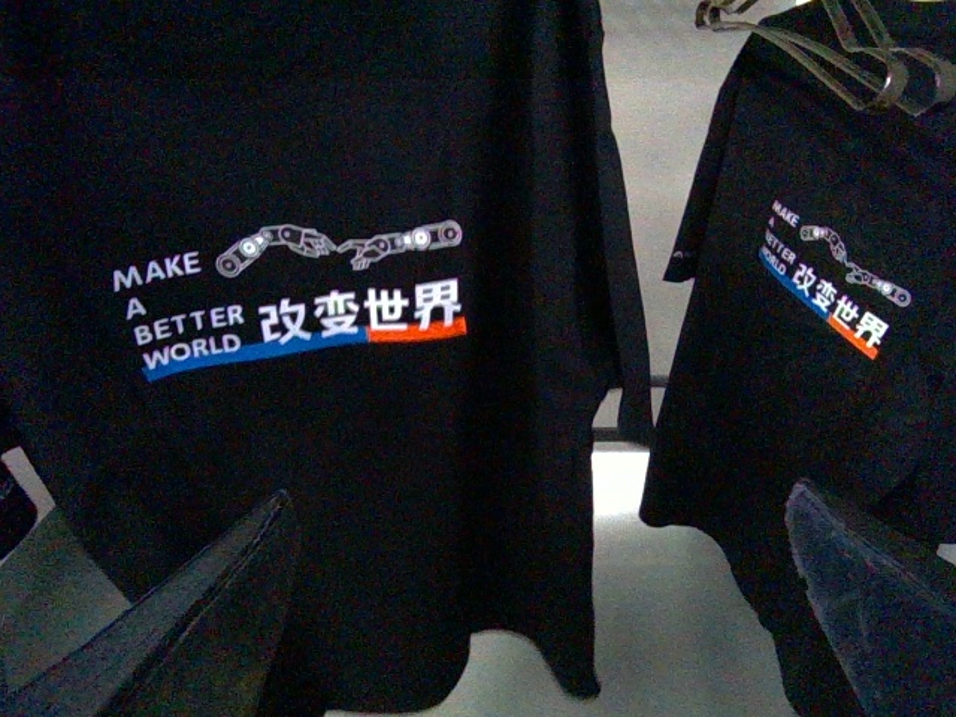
Distance the end effector must still advance to draw even with the clothes at 300,181 (cm)? Return JSON.
Answer: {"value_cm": 30.4}
How far is the clothes at 300,181 laterally from where the fingertips are (cm)? Return JSON. Positive means left.
Answer: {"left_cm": 12.1}
